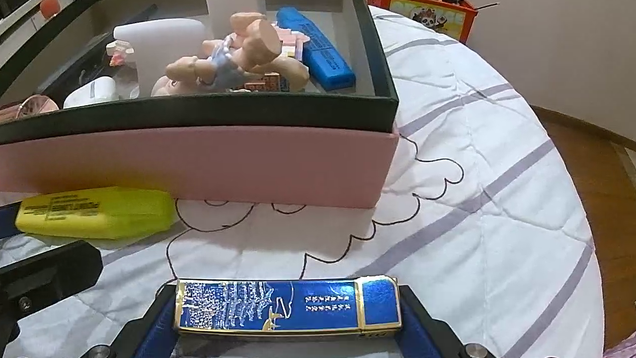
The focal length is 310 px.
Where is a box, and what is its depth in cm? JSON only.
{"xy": [451, 19], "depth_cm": 72.1}
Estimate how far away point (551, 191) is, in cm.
13.6
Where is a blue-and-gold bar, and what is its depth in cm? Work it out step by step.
Pixel: (362, 305)
Endpoints: (287, 280), (288, 335)
Size in the image = √((288 − 287)² + (335 − 280)²) = 55 px
True size ≈ 1.9 cm
Depth = focal length × true size / size in the image = 310 × 1.9 / 55 = 10.7 cm
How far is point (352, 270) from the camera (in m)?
0.12
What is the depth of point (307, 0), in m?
0.25
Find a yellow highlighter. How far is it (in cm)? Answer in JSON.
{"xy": [107, 212], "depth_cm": 12.6}
